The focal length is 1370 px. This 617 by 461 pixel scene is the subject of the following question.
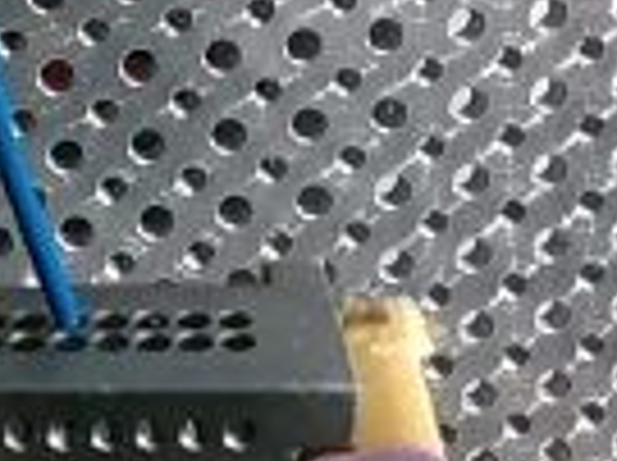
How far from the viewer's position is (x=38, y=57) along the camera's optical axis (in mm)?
307

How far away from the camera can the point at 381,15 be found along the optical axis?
32.2 cm

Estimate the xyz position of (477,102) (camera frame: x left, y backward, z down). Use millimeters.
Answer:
(-40, -339, -31)

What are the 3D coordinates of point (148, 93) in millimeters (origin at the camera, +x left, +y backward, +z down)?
(37, -315, -32)

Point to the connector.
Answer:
(107,358)

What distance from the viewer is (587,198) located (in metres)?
0.35

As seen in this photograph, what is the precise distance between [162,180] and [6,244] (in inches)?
1.62

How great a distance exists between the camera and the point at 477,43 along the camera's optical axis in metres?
0.33

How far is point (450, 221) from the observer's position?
34.4cm

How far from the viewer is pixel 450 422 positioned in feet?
1.19

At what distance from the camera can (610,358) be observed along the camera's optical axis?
1.200 feet

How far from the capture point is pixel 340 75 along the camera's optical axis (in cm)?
33.1
